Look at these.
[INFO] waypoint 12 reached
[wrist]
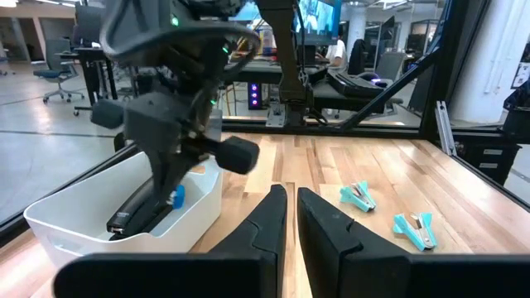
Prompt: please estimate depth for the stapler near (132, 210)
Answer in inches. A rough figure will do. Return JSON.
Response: {"answer_in": 13}

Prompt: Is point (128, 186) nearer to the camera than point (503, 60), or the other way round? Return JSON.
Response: {"answer": "point (128, 186)"}

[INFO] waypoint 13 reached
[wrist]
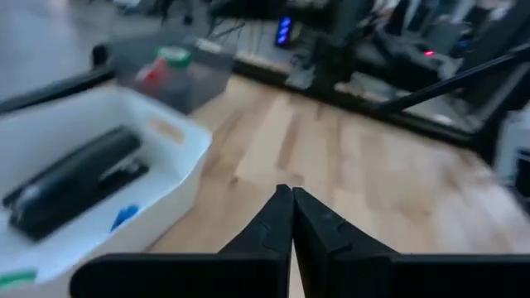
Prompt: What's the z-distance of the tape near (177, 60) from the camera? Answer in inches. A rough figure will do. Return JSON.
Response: {"answer_in": 18}

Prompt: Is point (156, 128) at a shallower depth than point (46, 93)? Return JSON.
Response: {"answer": true}

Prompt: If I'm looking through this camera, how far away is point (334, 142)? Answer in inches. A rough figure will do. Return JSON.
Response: {"answer_in": 19}

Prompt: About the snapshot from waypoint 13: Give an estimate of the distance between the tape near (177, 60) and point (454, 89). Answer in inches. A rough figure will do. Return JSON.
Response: {"answer_in": 23}

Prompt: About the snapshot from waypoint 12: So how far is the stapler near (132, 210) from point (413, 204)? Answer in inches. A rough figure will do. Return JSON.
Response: {"answer_in": 17}

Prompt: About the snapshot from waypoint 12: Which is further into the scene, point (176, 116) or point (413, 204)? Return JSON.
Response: {"answer": "point (413, 204)"}

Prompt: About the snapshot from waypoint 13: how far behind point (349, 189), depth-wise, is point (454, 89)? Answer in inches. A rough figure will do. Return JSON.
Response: {"answer_in": 9}

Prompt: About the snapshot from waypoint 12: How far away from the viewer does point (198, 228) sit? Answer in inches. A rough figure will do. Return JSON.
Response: {"answer_in": 13}

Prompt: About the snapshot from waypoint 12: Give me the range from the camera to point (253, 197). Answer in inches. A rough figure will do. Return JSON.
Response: {"answer_in": 18}

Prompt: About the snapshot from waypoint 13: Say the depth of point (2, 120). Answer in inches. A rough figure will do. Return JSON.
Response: {"answer_in": 8}

